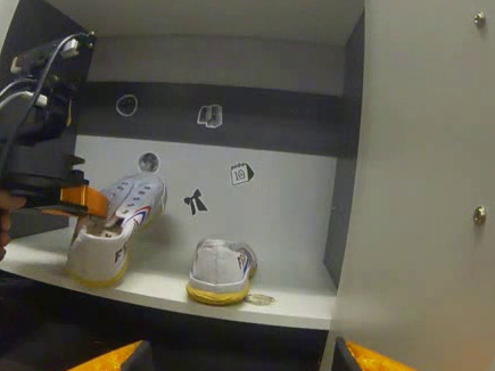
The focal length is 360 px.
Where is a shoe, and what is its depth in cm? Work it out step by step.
Location: (225, 263)
Endpoints: (193, 265), (249, 280)
Size in pixels = √((249 − 193)² + (280 − 265)²) = 58 px
Physical size ≈ 6.2 cm
Depth = focal length × physical size / size in pixels = 360 × 6.2 / 58 = 38.5 cm
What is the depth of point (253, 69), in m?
0.616
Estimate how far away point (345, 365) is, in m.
0.122
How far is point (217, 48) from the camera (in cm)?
61.8
